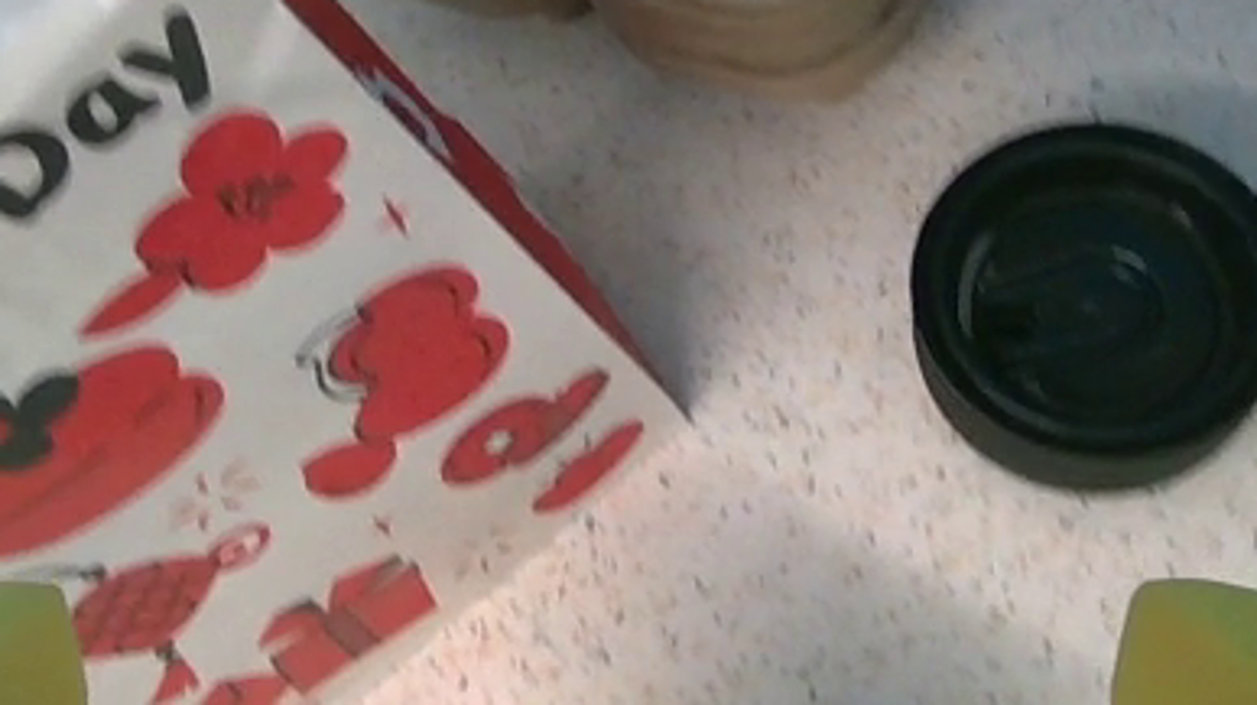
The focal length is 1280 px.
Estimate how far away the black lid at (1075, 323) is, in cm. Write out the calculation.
True span ≈ 9.3 cm
Edge pixels: (964, 435), (1226, 173)
Span in pixels = sqrt((1226 - 964)^2 + (435 - 173)^2) = 371 px
Depth = focal length * true span / span in pixels = 1280 * 9.3 / 371 = 32.1 cm
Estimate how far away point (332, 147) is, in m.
0.226
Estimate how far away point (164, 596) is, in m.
0.293
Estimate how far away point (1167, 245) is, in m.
0.327
